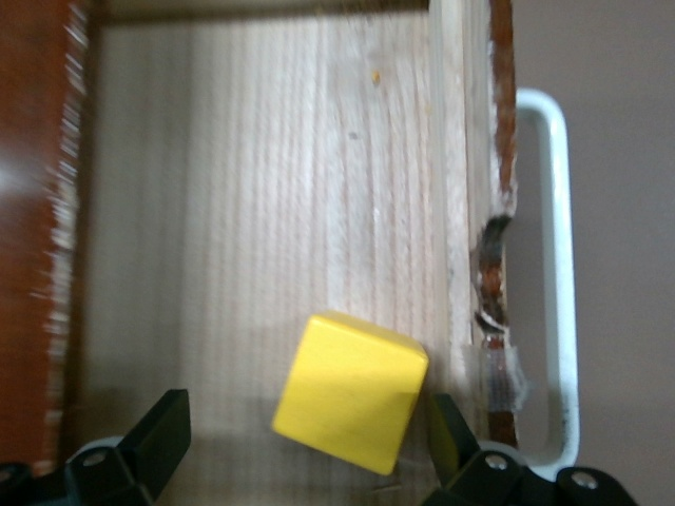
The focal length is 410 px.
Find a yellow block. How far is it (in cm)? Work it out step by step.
Location: (350, 395)
Edge pixels: (291, 369), (411, 411)
Span in the image = √((411 - 291)² + (411 - 369)²) = 127 px
Real span ≈ 5.2 cm
Distance = focal length × real span / span in the image = 410 × 5.2 / 127 = 16.8 cm
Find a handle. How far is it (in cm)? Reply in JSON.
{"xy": [538, 108], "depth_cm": 18.1}
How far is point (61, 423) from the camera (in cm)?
19.8
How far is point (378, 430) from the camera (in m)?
0.17
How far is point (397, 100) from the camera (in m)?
0.22
